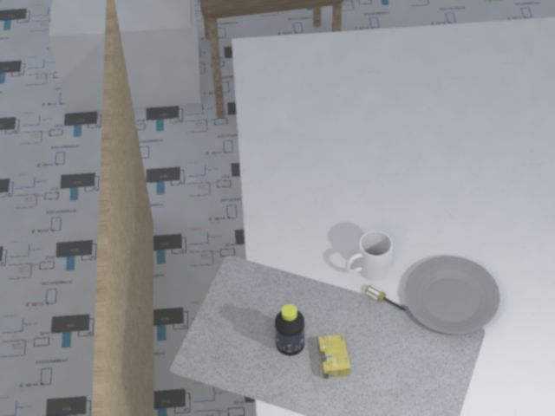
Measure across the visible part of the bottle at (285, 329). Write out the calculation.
Real size: about 5.7 cm
Edges: (275, 330), (303, 329)
Size in the image = sqrt((303 - 275)^2 + (330 - 329)^2) = 28 px
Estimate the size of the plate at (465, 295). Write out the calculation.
Real size: about 19.5 cm
Edges: (405, 290), (499, 299)
Size in the image = sqrt((499 - 405)^2 + (299 - 290)^2) = 94 px
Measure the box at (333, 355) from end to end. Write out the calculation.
Real size: about 8.6 cm
Edges: (330, 335), (337, 376)
Size in the image = sqrt((337 - 330)^2 + (376 - 335)^2) = 42 px
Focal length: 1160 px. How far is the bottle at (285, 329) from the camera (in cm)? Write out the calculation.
Depth = focal length * real size / size in the image = 1160 * 5.7 / 28 = 236.1 cm
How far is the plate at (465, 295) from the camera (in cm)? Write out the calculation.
Depth = focal length * real size / size in the image = 1160 * 19.5 / 94 = 240.6 cm
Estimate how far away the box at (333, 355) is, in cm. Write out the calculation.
Depth = focal length * real size / size in the image = 1160 * 8.6 / 42 = 237.5 cm
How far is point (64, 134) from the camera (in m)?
3.777
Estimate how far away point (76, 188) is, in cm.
363.1
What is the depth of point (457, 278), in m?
2.471
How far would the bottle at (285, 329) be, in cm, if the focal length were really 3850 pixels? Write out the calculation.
Depth = focal length * real size / size in the image = 3850 * 5.7 / 28 = 783.8 cm
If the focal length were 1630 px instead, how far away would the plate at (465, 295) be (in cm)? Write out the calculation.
Depth = focal length * real size / size in the image = 1630 * 19.5 / 94 = 338.1 cm
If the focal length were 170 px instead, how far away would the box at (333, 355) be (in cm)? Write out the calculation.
Depth = focal length * real size / size in the image = 170 * 8.6 / 42 = 34.8 cm
